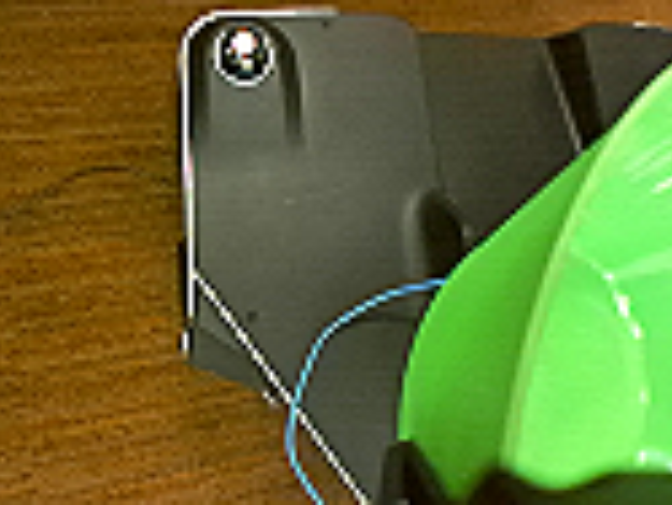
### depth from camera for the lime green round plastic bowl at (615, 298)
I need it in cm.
18

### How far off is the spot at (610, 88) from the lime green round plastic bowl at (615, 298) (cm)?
43

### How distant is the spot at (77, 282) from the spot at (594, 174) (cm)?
72

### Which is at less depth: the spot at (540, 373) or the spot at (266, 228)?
spot at (540, 373)

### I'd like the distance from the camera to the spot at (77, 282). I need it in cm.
69

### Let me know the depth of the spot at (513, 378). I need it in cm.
11

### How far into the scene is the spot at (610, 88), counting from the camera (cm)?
52

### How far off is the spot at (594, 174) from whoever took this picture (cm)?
12

